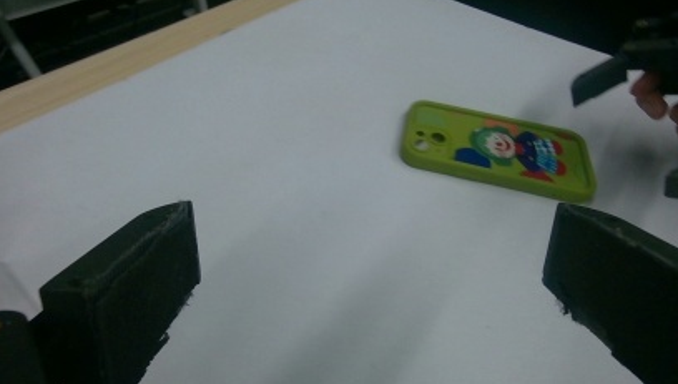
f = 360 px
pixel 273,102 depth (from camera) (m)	0.328
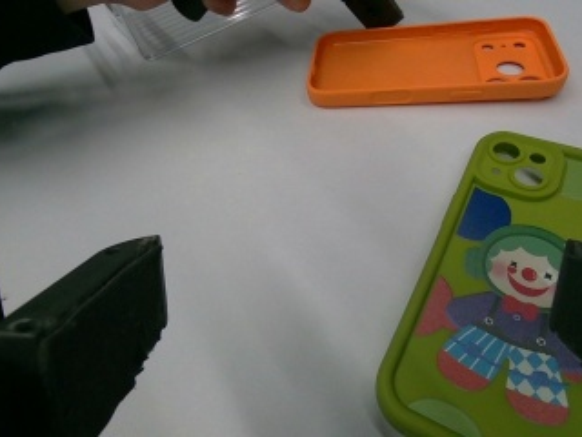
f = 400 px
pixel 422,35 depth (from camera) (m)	0.273
